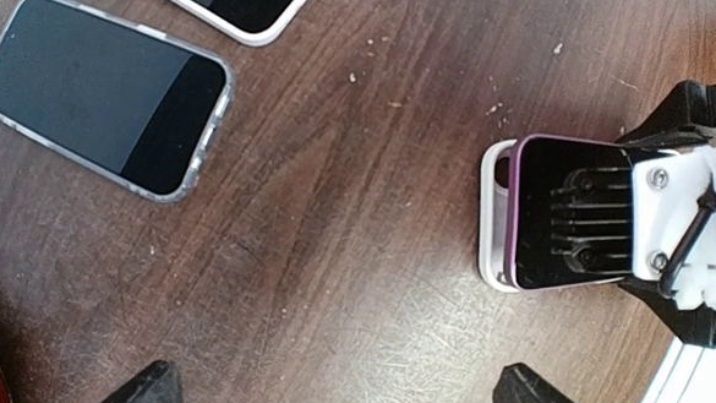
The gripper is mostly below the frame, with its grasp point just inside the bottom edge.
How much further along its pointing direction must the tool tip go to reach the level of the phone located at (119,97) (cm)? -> 11.7
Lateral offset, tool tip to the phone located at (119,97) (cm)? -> left by 10.8
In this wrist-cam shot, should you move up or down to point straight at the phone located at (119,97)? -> up
